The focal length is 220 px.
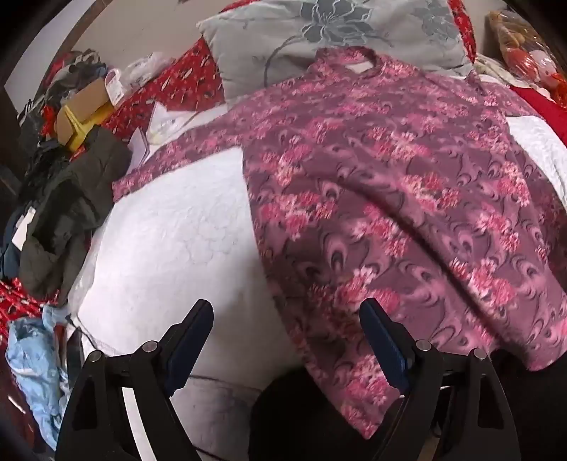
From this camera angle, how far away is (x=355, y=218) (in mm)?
195

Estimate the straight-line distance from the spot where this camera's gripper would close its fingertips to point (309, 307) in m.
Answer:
0.059

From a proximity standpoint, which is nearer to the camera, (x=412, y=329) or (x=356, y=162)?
(x=412, y=329)

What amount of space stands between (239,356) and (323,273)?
11.8 cm

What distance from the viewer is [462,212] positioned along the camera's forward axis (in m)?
0.155

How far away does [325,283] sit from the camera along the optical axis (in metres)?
0.184

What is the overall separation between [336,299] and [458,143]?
0.252 meters

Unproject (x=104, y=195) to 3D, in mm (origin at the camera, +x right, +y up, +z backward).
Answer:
(-442, 107, -393)

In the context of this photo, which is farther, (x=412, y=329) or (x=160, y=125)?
(x=160, y=125)

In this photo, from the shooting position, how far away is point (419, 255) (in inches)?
6.42

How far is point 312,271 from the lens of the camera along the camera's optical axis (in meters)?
0.191

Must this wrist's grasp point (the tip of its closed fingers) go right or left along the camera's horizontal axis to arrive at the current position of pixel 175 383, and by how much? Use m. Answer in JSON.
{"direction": "left", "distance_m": 0.039}

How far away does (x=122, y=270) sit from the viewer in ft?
0.943

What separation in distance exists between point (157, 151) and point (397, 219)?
52.2cm

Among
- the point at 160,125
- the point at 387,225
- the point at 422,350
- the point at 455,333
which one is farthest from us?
the point at 160,125

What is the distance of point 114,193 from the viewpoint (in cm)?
40.9

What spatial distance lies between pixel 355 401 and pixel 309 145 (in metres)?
0.263

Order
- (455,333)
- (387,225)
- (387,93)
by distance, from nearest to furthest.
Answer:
(455,333)
(387,225)
(387,93)

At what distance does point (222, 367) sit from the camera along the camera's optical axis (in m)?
0.193

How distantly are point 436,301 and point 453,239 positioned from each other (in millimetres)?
55

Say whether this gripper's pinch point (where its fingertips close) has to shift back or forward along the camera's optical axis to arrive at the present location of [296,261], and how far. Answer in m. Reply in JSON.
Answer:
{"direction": "forward", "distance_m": 0.069}

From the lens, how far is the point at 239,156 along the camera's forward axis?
0.299 m

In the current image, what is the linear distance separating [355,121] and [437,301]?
0.788ft

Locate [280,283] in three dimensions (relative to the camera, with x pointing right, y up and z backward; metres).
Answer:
(-0.004, -0.041, -0.197)

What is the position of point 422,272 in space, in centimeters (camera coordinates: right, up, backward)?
(11.7, -2.8, -15.7)

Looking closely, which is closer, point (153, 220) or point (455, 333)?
point (455, 333)

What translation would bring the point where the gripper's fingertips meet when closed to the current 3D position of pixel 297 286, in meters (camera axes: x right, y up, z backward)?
(0.012, -0.007, -0.060)
